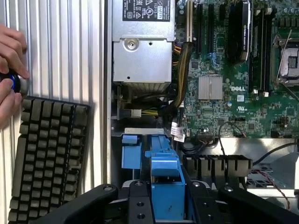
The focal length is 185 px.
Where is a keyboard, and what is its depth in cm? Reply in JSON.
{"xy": [44, 158], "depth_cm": 34.4}
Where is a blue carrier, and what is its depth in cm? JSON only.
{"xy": [166, 184], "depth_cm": 11.6}
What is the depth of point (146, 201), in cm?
9.0
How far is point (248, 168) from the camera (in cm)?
27.4
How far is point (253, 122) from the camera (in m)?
0.347
